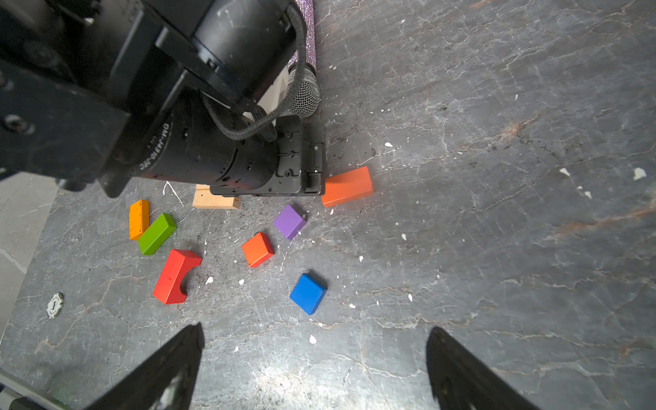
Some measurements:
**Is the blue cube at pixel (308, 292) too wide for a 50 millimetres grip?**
No.

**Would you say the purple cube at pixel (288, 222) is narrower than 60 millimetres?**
Yes.

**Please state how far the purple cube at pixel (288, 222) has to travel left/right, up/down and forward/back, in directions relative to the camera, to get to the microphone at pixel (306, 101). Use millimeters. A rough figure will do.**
22 millimetres to the right, 145 millimetres up, 15 millimetres forward.

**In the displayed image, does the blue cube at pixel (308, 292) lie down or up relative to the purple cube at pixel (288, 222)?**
Down.

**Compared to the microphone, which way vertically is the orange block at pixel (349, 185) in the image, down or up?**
Down.

